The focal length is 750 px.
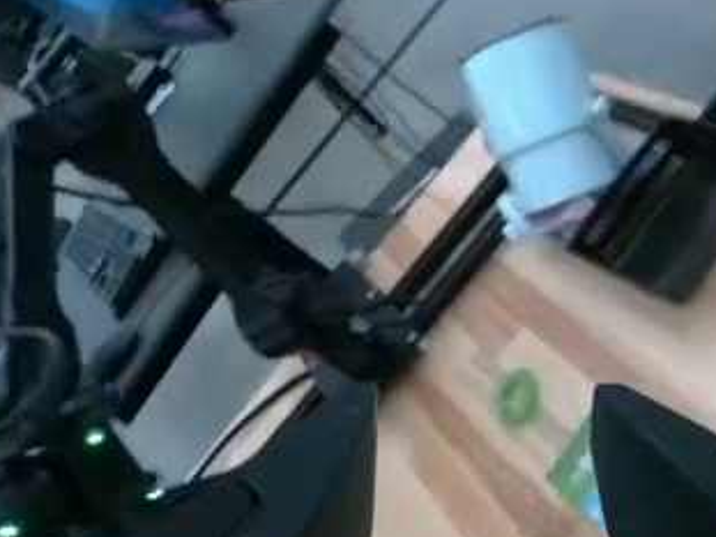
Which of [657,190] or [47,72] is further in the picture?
[47,72]

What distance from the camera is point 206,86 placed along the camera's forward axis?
1288mm

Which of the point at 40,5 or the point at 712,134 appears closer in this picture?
the point at 712,134

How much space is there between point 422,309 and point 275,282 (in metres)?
0.169

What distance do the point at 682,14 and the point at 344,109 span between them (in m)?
1.054

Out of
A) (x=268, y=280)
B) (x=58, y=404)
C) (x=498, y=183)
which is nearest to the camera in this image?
(x=58, y=404)

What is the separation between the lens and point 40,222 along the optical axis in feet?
1.862

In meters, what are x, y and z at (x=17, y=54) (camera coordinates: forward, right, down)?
(3.885, -1.695, -1.070)

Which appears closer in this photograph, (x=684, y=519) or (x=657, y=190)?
(x=684, y=519)

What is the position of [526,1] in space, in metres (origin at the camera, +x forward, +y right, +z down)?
(2.639, 0.602, -0.951)

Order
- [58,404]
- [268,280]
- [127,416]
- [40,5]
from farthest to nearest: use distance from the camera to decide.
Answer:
[40,5] > [127,416] > [268,280] > [58,404]

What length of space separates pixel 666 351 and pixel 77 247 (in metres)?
1.209

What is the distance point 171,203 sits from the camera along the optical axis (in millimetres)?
697

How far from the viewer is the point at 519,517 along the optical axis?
1.996 feet

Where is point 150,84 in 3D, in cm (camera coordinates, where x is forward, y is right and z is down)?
(144.5, -38.6, -34.6)

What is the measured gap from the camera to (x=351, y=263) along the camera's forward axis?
3.039 feet

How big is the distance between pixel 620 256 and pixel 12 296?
19.14 inches

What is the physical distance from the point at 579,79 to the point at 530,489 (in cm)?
35.3

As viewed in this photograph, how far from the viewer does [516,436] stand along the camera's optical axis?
652 mm

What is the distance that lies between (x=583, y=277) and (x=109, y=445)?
1.427 ft

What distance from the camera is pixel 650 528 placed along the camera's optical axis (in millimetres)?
81

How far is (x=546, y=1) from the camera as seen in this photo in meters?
2.557

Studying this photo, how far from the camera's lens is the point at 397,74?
3.021m
